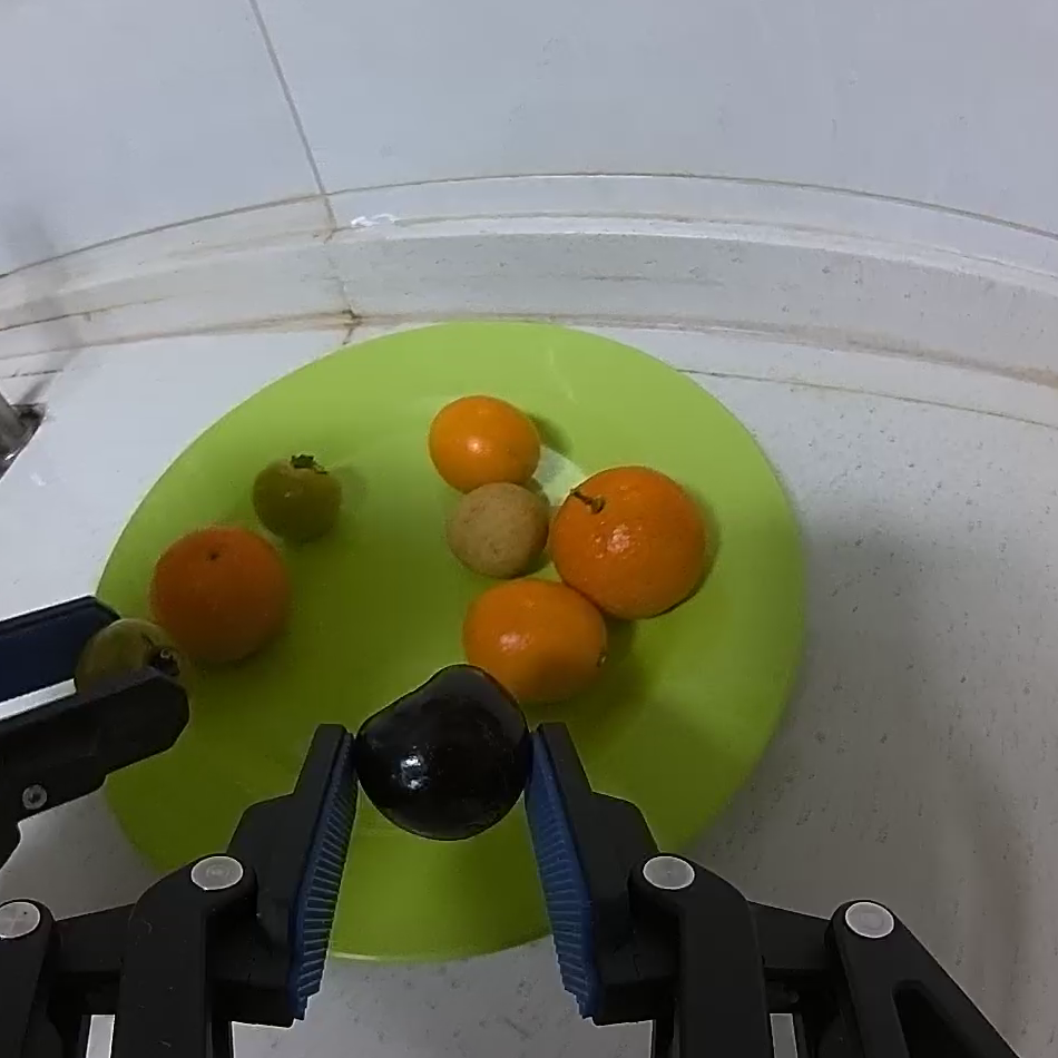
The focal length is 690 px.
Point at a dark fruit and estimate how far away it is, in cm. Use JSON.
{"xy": [443, 766], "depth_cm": 10.5}
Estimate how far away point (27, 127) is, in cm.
26.9
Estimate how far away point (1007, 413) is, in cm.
19.6
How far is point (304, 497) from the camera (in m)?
0.214
